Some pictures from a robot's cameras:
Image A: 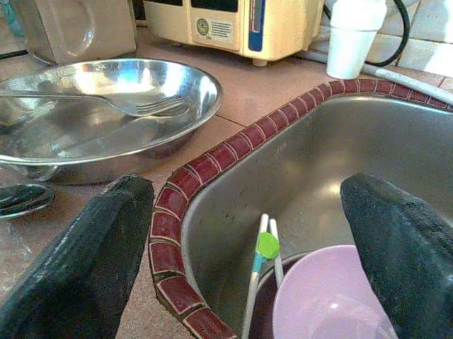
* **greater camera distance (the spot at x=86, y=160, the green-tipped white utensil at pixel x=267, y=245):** The green-tipped white utensil at pixel x=267, y=245.
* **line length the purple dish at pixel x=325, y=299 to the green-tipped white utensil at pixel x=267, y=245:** 0.068 m.
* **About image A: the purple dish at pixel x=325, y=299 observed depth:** 0.247 m.
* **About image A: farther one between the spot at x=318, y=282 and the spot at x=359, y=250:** The spot at x=318, y=282.
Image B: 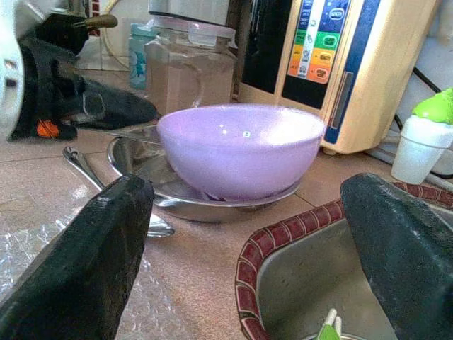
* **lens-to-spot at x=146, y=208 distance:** 0.089 m.
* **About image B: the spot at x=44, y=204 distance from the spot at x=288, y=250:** 0.199 m.
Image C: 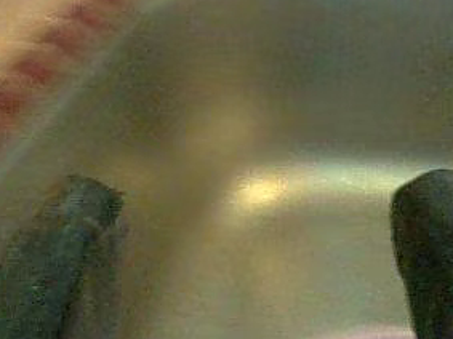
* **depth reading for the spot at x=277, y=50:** 0.306 m.
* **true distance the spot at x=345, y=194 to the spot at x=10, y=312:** 0.278 m.
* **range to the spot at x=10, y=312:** 0.065 m.
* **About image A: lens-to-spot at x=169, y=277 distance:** 0.126 m.
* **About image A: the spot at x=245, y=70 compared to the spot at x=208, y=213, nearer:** The spot at x=208, y=213.
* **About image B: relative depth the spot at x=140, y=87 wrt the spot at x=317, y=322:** 0.301 m.
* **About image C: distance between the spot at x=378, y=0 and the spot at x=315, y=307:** 0.143 m.
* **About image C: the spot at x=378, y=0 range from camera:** 0.292 m.
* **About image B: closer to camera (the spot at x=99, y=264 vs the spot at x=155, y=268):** The spot at x=99, y=264.
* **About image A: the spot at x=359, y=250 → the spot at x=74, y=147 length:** 0.210 m.
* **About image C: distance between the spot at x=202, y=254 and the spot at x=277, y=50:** 0.104 m.
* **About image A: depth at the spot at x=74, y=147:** 0.218 m.
